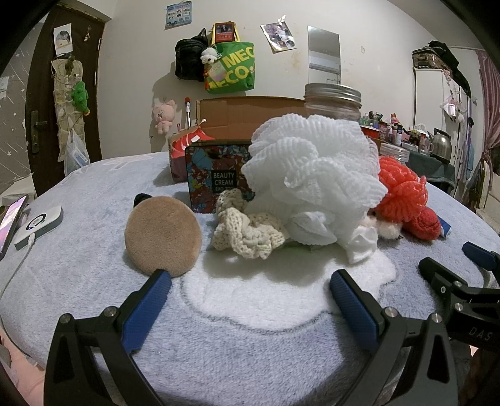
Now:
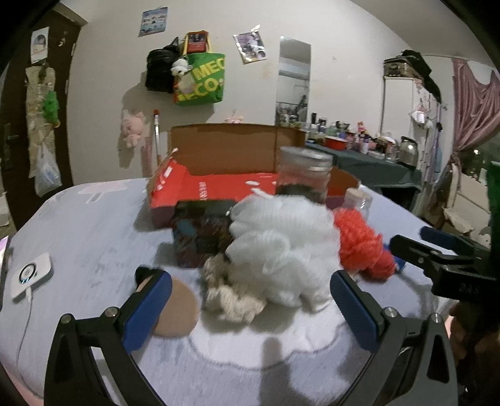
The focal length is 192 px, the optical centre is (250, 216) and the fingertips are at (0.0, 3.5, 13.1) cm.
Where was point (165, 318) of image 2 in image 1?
[154, 246]
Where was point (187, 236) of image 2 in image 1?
[203, 170]
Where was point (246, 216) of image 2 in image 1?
[266, 134]
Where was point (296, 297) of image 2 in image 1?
[328, 223]
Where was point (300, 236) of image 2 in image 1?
[329, 145]
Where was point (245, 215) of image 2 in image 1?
[265, 134]
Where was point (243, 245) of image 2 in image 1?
[262, 159]
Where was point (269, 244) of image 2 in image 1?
[292, 149]
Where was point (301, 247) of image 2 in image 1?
[332, 156]
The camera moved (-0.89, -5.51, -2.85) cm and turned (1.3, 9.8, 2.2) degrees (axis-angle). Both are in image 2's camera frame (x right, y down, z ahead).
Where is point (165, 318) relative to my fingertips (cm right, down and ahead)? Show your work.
In image 1: (154, 246)
Lens distortion: too large to triangulate
Depth by eye ≈ 12.3 cm
Right of the camera ≈ -6.6 cm
Down from the camera ≈ 7.8 cm
Offset = (right, down, depth) - fingertips = (-6.6, 7.8, 12.3) - (0.0, 3.5, 13.1) = (-6.6, 4.3, -0.8) cm
Is that point where the fingertips would close? no
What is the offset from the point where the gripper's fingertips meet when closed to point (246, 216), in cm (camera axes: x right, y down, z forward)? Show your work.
In image 1: (266, 134)
Lens distortion: small
Corrected for the turn = (266, 134) rotated by (-1.3, -9.8, -2.2) degrees = (230, 139)
Disparity in y = 139 - 216 = -77 px
Pixels from centre = 139 - 216 = -77 px
Depth = (focal length * move down - pixels from centre * move ahead) / disparity = (192 * (-5.51) - (-77) * (-2.85)) / (-77) = (-1057.92 - 219.45) / (-77) = -1277.37 / (-77) = 16.6 cm
Right of the camera = (x - centre x) * depth / focal length = (246 - 250) * 16.6 / 192 = -0.3 cm
Down from the camera = (y - centre y) * depth / focal length = (216 - 216) * 16.6 / 192 = 0.0 cm
Offset = (right, down, depth) - fingertips = (-0.3, 0.0, 16.6) - (0.0, 3.5, 13.1) = (-0.3, -3.5, 3.5) cm
Is that point where the fingertips would close? no
